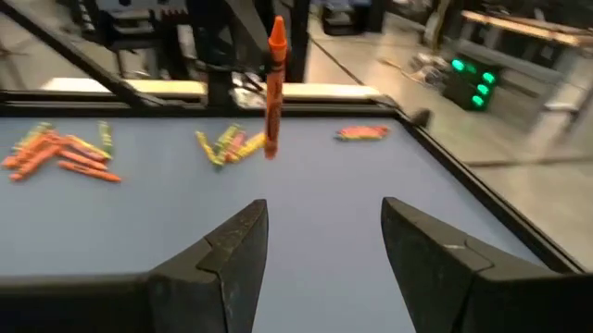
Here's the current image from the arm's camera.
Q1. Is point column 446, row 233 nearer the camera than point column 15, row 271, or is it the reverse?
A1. Point column 446, row 233.

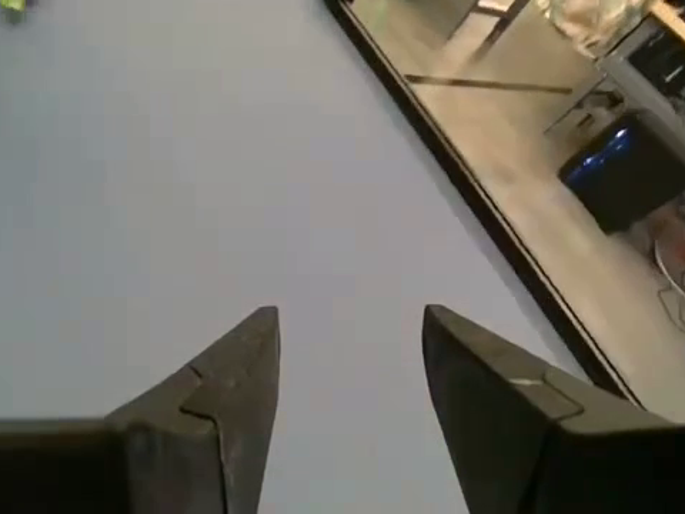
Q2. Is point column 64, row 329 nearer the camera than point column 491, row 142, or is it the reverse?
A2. Point column 64, row 329.

